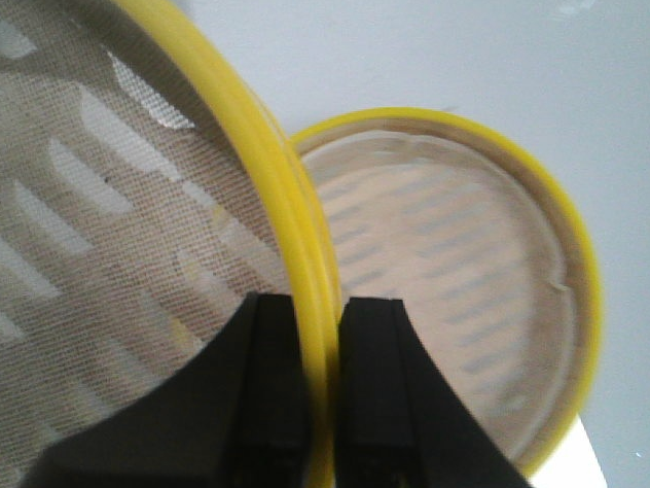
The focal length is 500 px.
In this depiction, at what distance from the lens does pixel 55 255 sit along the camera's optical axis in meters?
0.150

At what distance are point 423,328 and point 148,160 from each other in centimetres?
18.8

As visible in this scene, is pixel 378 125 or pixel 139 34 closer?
pixel 139 34

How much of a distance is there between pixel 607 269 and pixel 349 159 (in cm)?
18.4

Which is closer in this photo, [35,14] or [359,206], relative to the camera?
[35,14]

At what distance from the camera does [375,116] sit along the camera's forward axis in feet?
0.898

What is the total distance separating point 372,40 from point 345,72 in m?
0.032

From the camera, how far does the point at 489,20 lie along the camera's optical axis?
0.359 m

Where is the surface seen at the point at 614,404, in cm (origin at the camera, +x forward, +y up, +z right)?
(31.6, -9.8, 17.7)

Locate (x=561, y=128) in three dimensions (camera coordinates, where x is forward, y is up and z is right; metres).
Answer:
(0.347, 0.080, 0.163)

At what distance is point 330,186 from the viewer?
0.298 metres

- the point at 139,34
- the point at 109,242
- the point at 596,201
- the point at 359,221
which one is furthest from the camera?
the point at 596,201

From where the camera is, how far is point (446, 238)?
0.951ft

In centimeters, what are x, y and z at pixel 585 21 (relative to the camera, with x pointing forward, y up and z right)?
(36.2, 16.2, 19.0)

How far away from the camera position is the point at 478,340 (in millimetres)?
281

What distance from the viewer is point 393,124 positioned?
28.2cm

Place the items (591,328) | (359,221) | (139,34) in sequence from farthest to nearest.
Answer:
(359,221) → (591,328) → (139,34)

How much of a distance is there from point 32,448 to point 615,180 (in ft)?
1.165

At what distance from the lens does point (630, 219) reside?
1.106 feet

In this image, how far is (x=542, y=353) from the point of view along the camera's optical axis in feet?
0.897

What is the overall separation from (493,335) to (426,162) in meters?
0.105

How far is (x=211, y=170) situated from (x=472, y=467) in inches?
3.87

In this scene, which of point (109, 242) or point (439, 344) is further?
point (439, 344)
